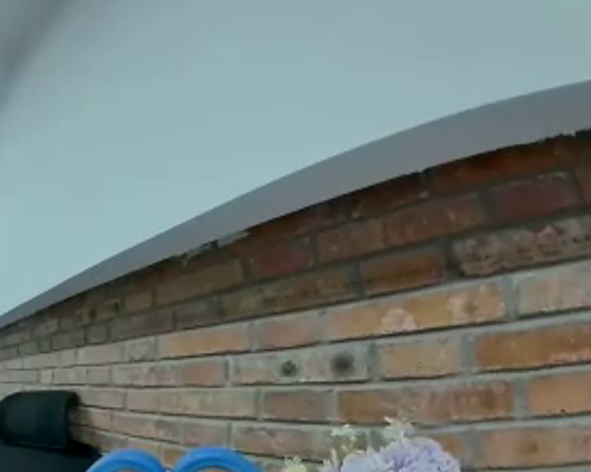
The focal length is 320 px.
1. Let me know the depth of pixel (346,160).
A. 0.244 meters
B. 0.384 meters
B
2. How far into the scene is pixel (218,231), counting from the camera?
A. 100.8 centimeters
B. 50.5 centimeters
B
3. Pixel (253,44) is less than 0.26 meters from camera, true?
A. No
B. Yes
A
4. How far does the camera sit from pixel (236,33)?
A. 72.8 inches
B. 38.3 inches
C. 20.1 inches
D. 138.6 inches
C
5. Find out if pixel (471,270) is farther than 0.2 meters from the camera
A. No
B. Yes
B
